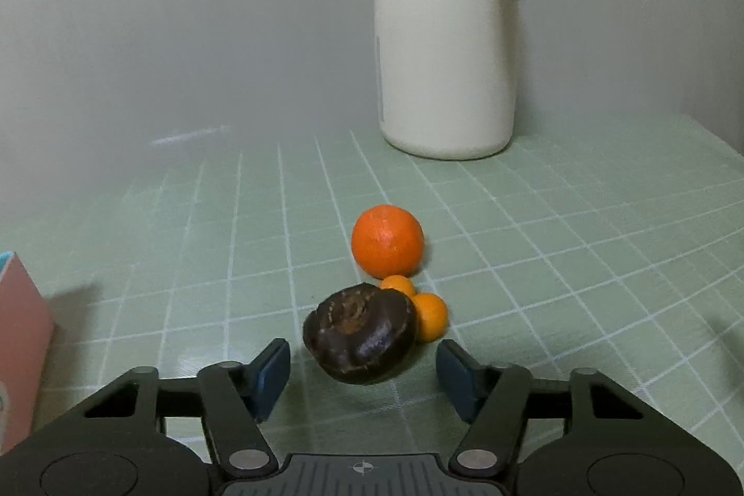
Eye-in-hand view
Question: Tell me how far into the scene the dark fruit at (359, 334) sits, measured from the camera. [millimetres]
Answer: It's about 151 millimetres away.

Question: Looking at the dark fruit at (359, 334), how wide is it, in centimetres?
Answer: Maybe 4.5 centimetres.

